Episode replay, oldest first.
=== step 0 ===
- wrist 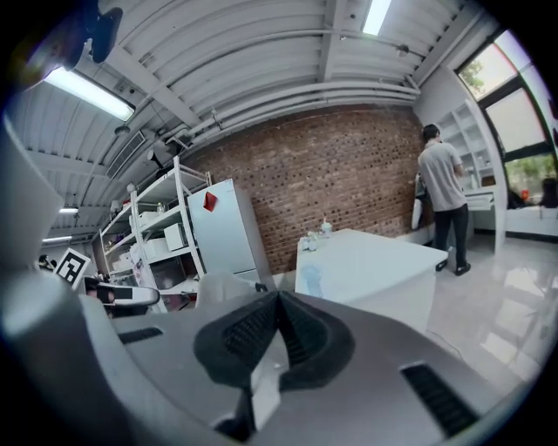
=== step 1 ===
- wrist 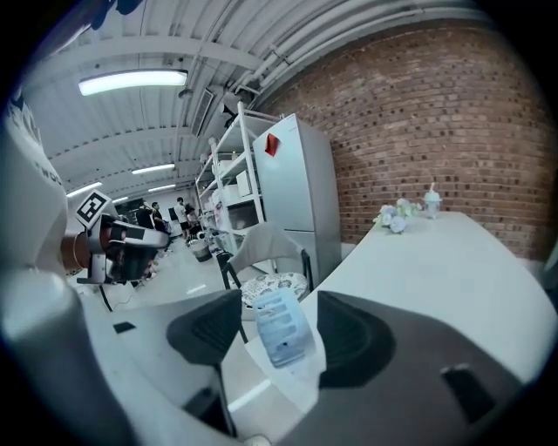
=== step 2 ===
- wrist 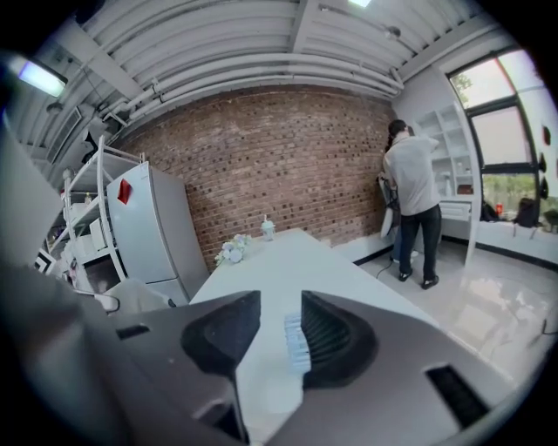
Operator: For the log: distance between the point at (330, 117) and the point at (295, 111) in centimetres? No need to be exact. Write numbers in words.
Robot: Forty-seven centimetres.
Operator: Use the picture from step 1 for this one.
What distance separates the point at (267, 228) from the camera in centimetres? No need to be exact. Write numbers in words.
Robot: Ninety-five centimetres.
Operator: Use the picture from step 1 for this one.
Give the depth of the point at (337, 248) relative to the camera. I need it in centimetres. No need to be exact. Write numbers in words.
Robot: One hundred twenty-seven centimetres.
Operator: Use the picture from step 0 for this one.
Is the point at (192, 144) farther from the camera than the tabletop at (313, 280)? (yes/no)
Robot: Yes.
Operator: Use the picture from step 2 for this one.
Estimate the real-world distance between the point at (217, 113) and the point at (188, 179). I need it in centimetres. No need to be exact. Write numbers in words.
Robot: Eighty-three centimetres.
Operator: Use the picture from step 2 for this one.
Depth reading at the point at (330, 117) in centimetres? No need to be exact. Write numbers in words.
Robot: One hundred thirty-four centimetres.
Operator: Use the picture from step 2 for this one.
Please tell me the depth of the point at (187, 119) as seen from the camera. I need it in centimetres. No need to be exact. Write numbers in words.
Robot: One hundred ten centimetres.
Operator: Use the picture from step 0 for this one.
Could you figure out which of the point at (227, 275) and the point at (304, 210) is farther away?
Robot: The point at (304, 210).
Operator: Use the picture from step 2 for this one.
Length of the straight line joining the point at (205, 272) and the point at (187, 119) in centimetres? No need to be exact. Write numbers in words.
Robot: One hundred seventy-five centimetres.
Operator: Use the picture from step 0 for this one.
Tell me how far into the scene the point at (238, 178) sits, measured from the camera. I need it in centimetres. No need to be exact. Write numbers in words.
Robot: One hundred seventy-one centimetres.
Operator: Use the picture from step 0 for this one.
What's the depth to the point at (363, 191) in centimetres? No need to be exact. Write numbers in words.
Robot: One hundred fifty-six centimetres.
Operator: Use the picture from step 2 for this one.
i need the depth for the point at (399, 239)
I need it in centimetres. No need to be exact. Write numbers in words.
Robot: One hundred thirty-one centimetres.
